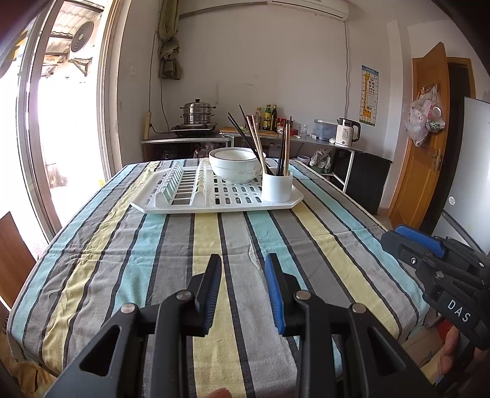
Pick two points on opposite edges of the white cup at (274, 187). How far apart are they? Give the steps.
Actual size ≈ 6.5 cm
Endpoints: (262, 187), (291, 188)
Size in the image = √((291 − 262)² + (188 − 187)²) = 29 px
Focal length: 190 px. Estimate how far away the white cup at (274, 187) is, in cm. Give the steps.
Distance from the camera = focal length × actual size ÷ size in the image = 190 × 6.5 ÷ 29 = 42.6 cm
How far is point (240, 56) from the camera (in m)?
1.33
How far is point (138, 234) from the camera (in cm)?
29.4
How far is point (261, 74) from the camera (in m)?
1.42
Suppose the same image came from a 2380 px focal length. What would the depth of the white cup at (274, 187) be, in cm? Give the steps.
Distance from the camera = focal length × actual size ÷ size in the image = 2380 × 6.5 ÷ 29 = 533.4 cm
